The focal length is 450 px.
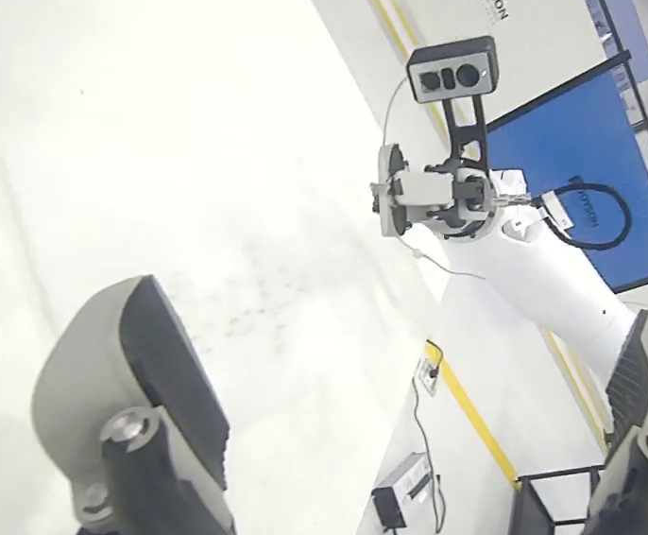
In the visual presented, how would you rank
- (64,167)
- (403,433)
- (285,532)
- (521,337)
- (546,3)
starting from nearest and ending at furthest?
(64,167) < (285,532) < (403,433) < (546,3) < (521,337)

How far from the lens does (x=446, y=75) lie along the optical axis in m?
0.343

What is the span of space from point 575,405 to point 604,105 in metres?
2.435

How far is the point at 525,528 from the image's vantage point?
6.438 feet

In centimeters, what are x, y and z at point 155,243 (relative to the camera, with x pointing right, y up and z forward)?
(-11.4, 1.6, 33.6)

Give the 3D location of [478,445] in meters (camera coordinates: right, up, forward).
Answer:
(0.763, -0.896, 2.128)

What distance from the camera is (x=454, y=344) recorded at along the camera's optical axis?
224.2 cm

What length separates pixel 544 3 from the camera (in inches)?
95.04

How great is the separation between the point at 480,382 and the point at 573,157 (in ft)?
5.236

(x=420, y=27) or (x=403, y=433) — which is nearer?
(x=403, y=433)

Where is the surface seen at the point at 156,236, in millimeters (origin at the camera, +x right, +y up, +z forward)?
(-114, 21, 339)

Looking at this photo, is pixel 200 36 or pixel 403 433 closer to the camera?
pixel 200 36

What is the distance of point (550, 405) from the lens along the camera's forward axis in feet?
9.845

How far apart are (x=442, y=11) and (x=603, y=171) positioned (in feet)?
4.629

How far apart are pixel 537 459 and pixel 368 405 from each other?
2632mm

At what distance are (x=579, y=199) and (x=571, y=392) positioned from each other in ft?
5.787

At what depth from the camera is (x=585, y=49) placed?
7.932ft

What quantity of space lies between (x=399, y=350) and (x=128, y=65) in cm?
38.3

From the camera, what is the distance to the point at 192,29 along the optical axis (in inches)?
17.33

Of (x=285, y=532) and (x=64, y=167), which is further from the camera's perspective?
(x=285, y=532)

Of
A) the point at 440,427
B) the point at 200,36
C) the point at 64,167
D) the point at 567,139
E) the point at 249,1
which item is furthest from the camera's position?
the point at 567,139

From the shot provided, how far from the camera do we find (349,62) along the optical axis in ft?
7.561

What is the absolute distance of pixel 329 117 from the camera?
1.889ft
